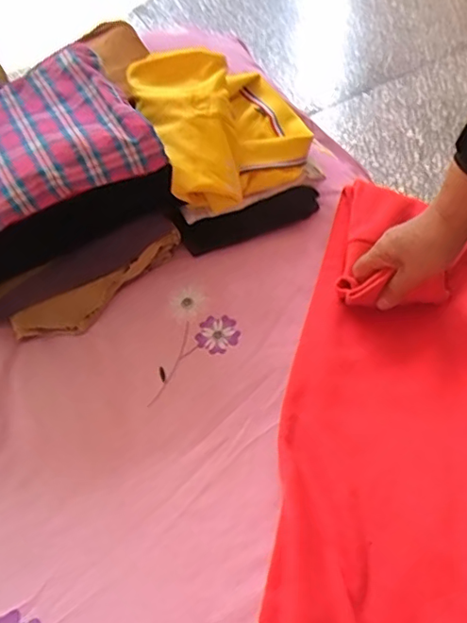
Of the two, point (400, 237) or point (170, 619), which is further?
point (400, 237)

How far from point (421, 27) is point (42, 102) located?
58.05 inches

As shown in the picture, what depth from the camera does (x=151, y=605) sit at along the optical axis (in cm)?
45.3

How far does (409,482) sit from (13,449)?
1.225ft

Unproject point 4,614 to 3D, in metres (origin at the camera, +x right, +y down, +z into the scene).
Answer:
(-0.191, 0.253, 0.457)

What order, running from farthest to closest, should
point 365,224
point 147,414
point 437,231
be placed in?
point 365,224 → point 147,414 → point 437,231

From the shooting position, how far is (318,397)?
525mm

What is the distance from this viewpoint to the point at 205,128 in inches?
23.76

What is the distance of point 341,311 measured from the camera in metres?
0.581

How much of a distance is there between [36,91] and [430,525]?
22.30 inches

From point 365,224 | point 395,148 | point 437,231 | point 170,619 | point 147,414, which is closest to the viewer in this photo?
point 170,619

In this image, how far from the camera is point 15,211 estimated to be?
0.522 metres

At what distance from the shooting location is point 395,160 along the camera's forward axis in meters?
1.428

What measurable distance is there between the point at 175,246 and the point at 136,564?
34.3cm

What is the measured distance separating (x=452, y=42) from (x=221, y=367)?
1.498 m

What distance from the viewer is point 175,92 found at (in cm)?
63.4

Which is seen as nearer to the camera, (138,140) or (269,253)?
(138,140)

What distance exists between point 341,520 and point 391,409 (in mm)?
118

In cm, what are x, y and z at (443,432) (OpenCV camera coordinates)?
(19.4, 11.2, 50.1)

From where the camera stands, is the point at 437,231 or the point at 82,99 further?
the point at 82,99

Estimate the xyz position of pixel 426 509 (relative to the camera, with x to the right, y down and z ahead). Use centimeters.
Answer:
(16.6, 16.9, 46.3)

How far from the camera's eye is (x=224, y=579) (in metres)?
0.462

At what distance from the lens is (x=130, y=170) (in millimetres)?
551
